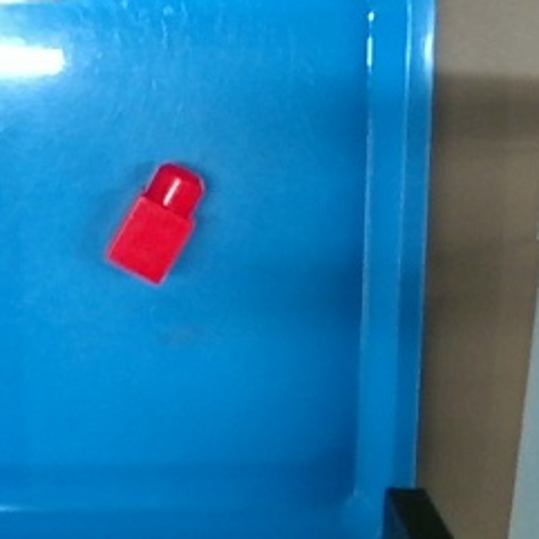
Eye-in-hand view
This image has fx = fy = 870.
Q: Swinging the camera right or left would put the red block at x=157, y=222 farther from the centre of view. Which is it?
(a) right
(b) left
A: (a) right
Q: Want the red block at x=157, y=222 farther from the image centre? Push it from which side, left or right?
(a) left
(b) right
A: (b) right
